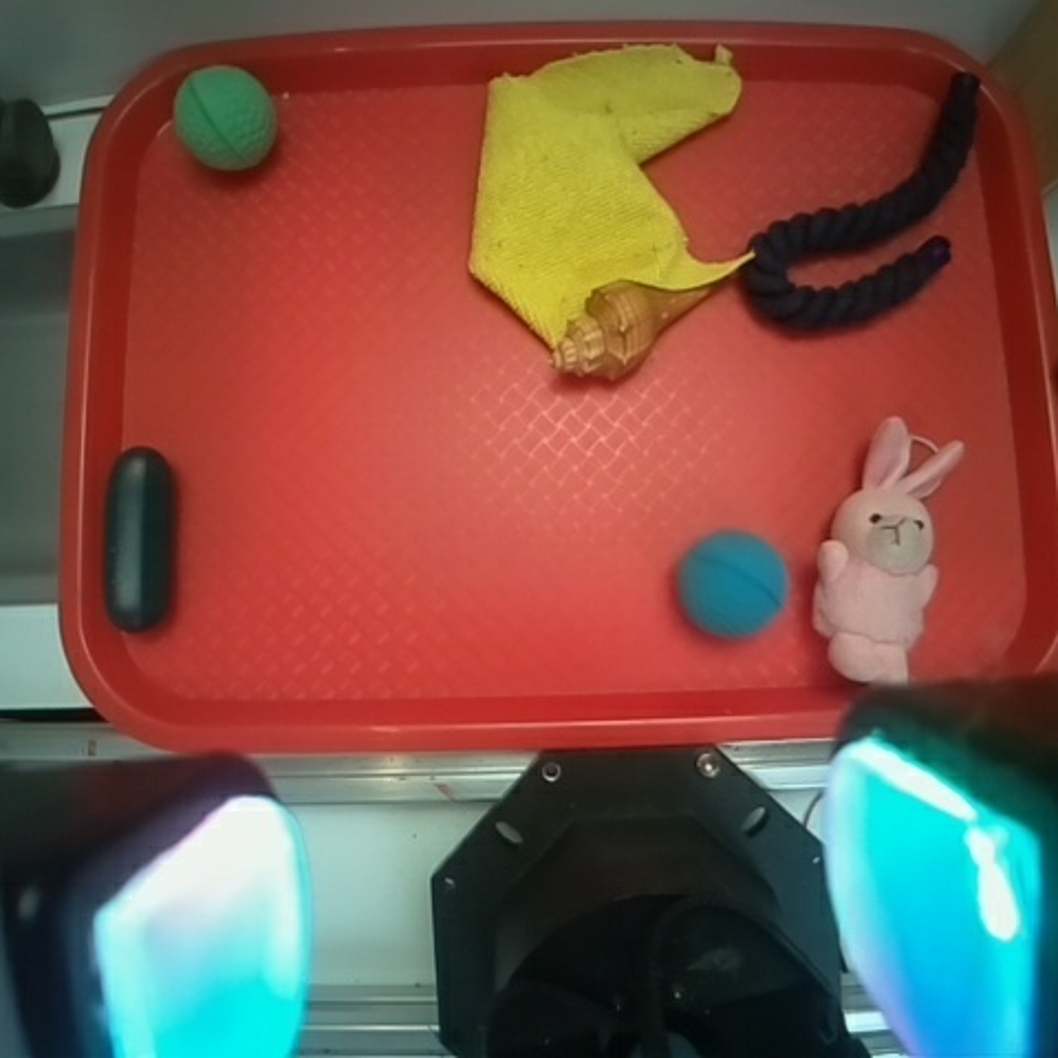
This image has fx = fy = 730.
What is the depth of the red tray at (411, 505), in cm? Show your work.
True size ≈ 42.0 cm
Edge pixels: (68, 398), (1057, 374)
Size in pixels = √((1057 - 68)² + (398 - 374)²) = 989 px
Distance = focal length · true size / size in pixels = 730 · 42.0 / 989 = 31.0 cm
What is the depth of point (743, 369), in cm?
31.2
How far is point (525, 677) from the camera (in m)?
0.300
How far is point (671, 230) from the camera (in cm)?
30.6
